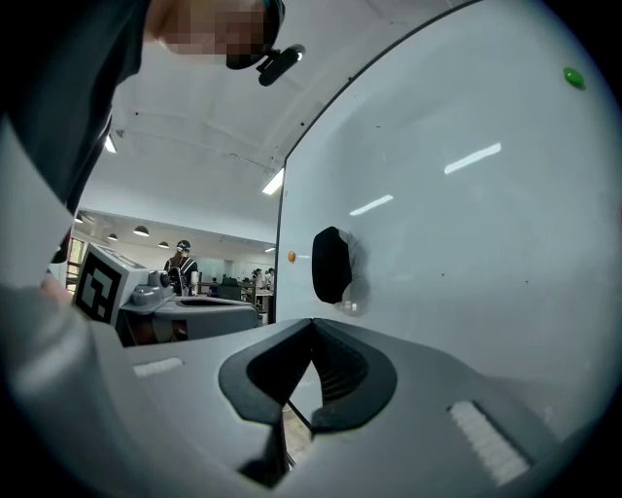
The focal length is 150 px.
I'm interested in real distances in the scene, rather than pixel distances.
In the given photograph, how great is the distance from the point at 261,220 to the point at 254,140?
208.4 centimetres

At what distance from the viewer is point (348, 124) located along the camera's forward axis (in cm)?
26.5

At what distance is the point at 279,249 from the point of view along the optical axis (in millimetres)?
478

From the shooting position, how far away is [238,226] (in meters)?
3.67

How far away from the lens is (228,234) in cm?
358.2

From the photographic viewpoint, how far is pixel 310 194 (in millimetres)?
356

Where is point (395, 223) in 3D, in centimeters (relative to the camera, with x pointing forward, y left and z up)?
(16.8, -10.3, 2.7)

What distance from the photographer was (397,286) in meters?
0.15

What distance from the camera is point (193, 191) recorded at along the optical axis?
2.93 m

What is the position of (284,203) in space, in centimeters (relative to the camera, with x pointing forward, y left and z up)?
(50.5, 10.1, 14.6)

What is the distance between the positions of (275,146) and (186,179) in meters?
2.40

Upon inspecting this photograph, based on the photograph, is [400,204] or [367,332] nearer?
[367,332]

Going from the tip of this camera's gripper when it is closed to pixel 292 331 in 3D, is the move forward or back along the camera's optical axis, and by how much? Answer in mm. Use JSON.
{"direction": "back", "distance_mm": 23}

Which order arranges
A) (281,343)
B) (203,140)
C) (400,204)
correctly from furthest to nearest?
1. (203,140)
2. (400,204)
3. (281,343)

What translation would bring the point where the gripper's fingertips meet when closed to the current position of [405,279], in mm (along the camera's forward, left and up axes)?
(41, -113, 13)

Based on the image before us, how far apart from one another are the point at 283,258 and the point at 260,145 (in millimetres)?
3104

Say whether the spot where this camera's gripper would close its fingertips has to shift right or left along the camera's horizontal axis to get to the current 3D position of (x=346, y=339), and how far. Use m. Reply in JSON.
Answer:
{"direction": "right", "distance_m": 0.026}

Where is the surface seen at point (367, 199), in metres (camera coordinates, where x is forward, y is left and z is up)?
(0.209, -0.084, 0.068)

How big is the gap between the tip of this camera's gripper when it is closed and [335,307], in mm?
144

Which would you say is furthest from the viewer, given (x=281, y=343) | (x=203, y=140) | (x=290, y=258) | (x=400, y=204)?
(x=203, y=140)

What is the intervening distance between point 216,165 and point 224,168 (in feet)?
0.73

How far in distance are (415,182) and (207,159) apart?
3975mm

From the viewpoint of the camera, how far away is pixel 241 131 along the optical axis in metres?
2.20

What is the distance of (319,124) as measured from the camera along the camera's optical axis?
14.94 inches

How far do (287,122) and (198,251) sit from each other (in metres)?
4.26

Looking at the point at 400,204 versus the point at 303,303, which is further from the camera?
the point at 303,303

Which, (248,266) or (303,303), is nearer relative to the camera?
(303,303)
